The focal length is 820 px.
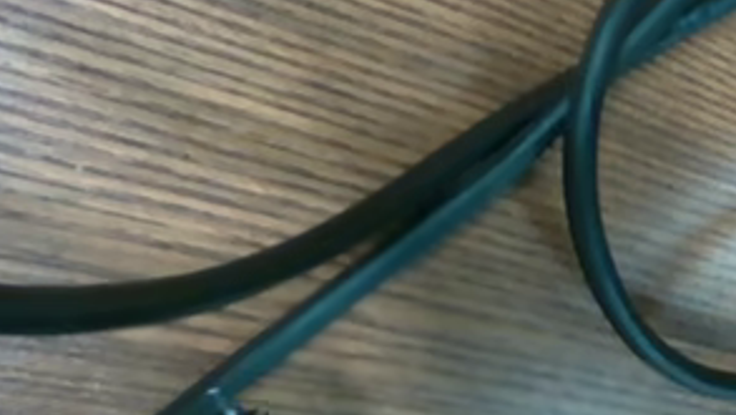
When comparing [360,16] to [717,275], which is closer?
[360,16]

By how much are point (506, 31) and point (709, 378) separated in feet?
0.28

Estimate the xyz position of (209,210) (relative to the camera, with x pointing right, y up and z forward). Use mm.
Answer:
(-23, 0, 130)

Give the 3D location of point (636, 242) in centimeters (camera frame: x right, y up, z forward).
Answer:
(5.2, -0.7, 15.3)

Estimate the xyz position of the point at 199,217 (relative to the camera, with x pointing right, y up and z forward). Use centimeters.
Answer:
(-2.5, -0.1, 13.0)

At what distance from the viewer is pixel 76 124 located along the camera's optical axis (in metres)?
0.12

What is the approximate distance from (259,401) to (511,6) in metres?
0.08

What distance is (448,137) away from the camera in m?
0.14

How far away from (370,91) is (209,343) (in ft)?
0.15

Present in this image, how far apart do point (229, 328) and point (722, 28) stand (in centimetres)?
10.6

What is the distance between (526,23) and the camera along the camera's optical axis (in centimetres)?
13.8

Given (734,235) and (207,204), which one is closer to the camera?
(207,204)

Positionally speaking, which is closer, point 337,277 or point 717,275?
point 337,277

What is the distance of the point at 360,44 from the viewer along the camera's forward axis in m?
0.13

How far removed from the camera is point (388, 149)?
0.14m

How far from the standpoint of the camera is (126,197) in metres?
0.13

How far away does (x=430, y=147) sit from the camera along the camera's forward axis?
0.14 metres

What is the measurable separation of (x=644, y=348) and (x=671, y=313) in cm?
1.3

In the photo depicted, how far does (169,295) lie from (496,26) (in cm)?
6.7

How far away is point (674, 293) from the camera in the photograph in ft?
0.52

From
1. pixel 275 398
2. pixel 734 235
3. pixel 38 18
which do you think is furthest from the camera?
pixel 734 235

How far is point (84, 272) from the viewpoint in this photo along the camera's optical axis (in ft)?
0.42

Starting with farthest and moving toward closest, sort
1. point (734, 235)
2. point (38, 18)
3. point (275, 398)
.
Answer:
point (734, 235) > point (275, 398) > point (38, 18)
